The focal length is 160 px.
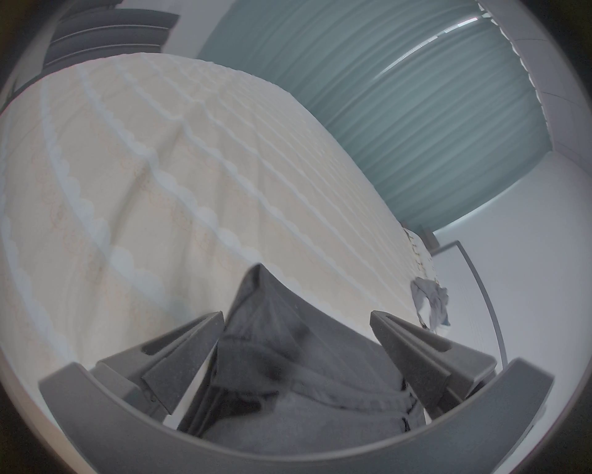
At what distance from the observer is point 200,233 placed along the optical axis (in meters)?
0.128

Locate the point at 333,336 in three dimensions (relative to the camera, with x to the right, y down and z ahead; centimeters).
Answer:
(4.4, 11.5, 16.5)

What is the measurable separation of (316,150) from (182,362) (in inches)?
22.70

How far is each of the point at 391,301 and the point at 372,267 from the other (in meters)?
0.116

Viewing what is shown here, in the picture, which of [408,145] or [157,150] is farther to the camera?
[408,145]

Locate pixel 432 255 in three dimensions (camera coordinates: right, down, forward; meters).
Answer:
(1.460, 0.187, 1.369)

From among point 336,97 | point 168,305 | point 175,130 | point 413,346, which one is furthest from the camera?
point 336,97

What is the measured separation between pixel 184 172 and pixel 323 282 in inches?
8.36

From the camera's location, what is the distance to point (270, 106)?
43.1 cm

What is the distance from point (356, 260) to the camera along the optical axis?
0.311 meters

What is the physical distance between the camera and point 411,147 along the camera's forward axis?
3.644ft

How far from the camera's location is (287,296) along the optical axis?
154mm

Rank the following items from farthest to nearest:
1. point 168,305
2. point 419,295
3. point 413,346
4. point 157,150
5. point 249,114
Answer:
point 419,295, point 249,114, point 157,150, point 168,305, point 413,346

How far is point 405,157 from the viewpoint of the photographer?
1.182 meters

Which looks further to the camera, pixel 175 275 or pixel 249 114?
pixel 249 114

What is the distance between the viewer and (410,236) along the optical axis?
4.212 feet

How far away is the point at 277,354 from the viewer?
11.4 centimetres

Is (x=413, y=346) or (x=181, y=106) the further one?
(x=181, y=106)

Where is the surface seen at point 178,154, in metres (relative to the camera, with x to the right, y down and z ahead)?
(-0.127, -0.090, 0.139)

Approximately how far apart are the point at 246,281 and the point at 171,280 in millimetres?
63

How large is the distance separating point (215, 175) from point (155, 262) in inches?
4.48

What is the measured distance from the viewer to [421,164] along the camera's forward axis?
45.72 inches

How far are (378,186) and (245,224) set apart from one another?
161.3 cm
